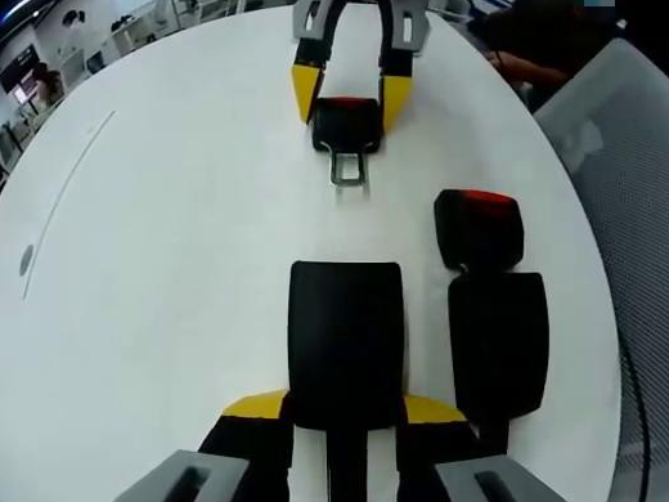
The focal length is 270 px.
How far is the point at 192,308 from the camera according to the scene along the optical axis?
0.142m

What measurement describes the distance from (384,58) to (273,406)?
224 millimetres

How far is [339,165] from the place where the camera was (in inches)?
7.23

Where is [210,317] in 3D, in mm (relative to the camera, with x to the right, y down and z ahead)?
(-70, 37, 140)

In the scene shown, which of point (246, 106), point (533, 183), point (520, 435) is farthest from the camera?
point (246, 106)

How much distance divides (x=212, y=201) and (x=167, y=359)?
0.355ft

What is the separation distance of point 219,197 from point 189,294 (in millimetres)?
70

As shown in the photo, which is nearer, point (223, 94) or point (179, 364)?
point (179, 364)

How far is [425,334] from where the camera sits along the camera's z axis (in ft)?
0.442

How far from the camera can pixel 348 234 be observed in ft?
0.526

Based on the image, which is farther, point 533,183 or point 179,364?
point 533,183

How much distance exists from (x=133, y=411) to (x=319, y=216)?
175 mm

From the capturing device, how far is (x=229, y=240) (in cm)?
16.0

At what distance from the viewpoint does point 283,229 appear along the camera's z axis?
0.533 ft

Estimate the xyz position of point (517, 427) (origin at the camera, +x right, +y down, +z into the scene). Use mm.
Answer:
(107, 102, 107)

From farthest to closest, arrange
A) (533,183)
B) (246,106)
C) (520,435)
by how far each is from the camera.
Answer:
(246,106) → (533,183) → (520,435)

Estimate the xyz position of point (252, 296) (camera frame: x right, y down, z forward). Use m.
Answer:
(-0.045, 0.025, 0.145)

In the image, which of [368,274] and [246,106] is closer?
[368,274]

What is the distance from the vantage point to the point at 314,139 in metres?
0.185

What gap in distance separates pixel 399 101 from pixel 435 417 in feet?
0.662

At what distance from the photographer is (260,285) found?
0.148 m

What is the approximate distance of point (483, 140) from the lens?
20.1cm

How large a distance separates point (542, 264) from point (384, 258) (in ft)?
0.386
